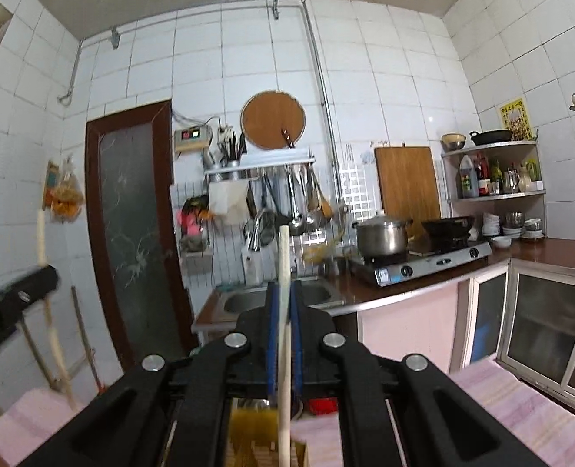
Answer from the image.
### Estimate the camera's range to the point at (386,54).
1: 0.59 m
2: 0.94 m
3: 1.51 m
4: 2.42 m
3: 1.51 m

### Guess how far the point at (246,219) is from the lens.
1: 6.48 m
2: 3.01 m
3: 1.40 m
4: 0.65 m
3: 1.40 m

### am i right that the point at (330,127) is further from camera than the point at (464,352)
1: Yes
2: No
1: Yes

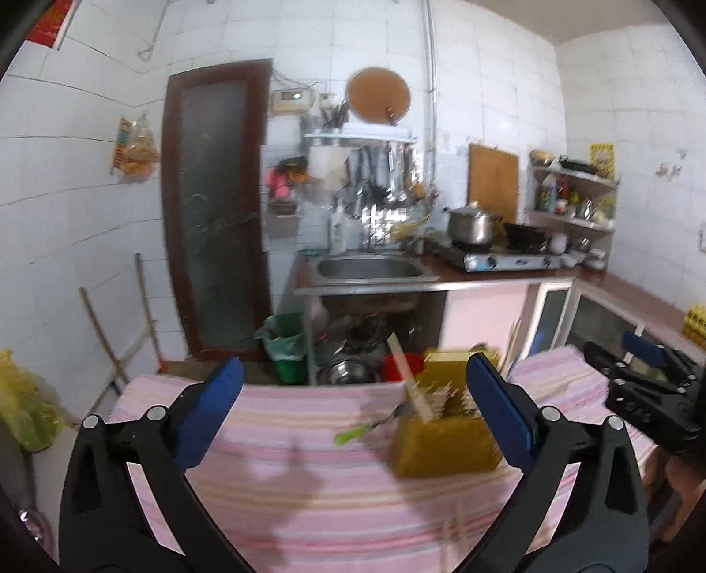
### Estimate the camera's range to the point at (360,327).
1: 0.69 m
2: 1.52 m
2: 1.52 m

### Guess how far the point at (579,244) is from the lens.
1: 1.49 m
2: 2.96 m
1: 1.49 m

### am i right that the point at (584,253) is further from camera than the point at (440,279)
1: Yes
2: No
1: Yes

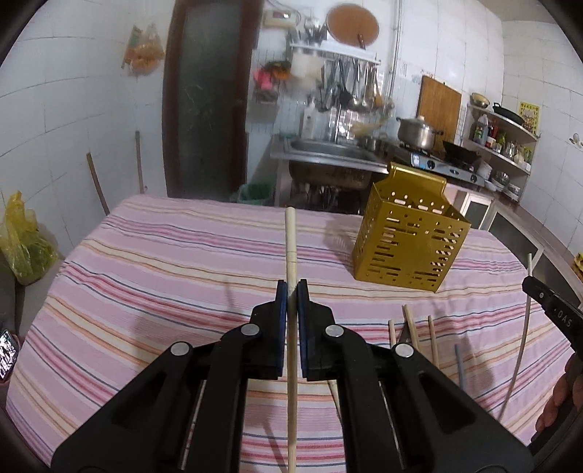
### Estimate the camera's range to the point at (320,202).
1: 1.00 m
2: 1.49 m
2: 1.49 m

### Guess how far the point at (391,94) is from the lens.
1: 1.24 m
2: 0.41 m
3: 0.71 m
4: 2.18 m
1: 1.24 m

### am i right that the point at (379,253) is further from camera than the point at (291,136)
1: Yes
2: No
2: No

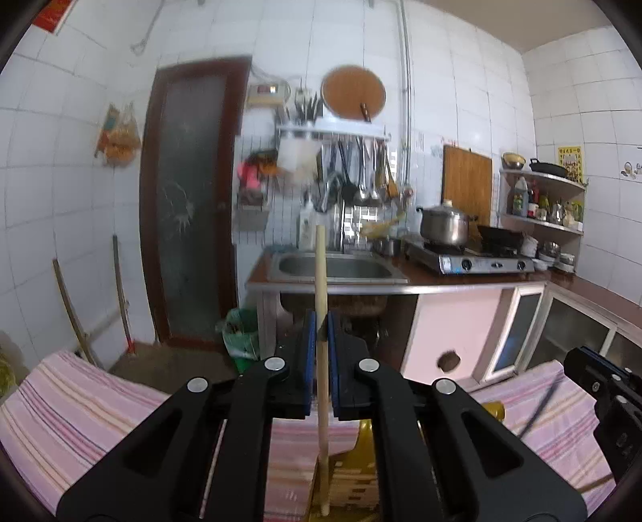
### Estimate the camera's range to the point at (194,128).
1: 1.15 m
2: 0.79 m
1: 1.15 m

### Guess how far the point at (498,118) is from the lens.
1: 1.29 m
2: 2.17 m
3: 0.76 m
4: 0.45 m
1: 1.29 m

